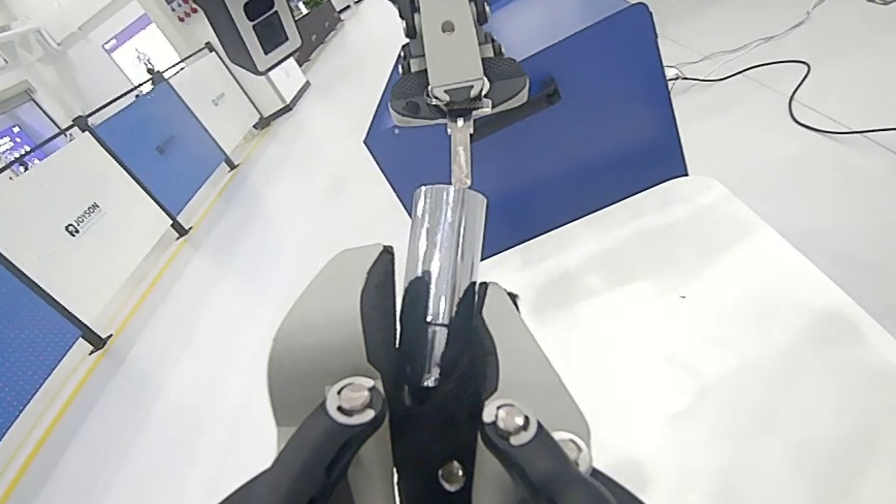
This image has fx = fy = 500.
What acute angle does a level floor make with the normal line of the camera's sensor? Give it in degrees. 28 degrees
